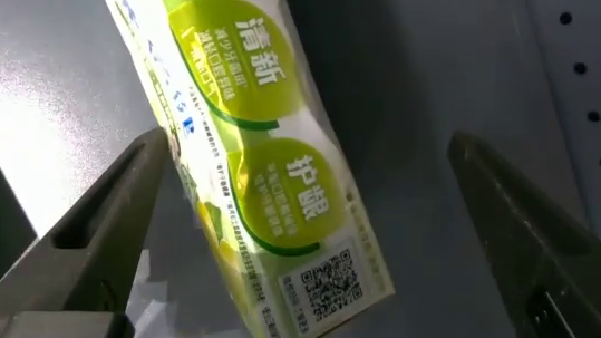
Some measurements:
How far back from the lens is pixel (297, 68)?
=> 0.092 m
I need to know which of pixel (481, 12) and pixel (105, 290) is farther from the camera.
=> pixel (481, 12)
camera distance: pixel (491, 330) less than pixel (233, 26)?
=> no
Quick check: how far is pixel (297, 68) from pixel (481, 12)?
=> 0.133 m
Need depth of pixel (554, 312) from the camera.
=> 0.079 m
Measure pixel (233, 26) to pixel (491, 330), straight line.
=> 0.189 m
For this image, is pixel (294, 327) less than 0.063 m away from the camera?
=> no
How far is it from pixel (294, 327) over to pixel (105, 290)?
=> 0.045 m
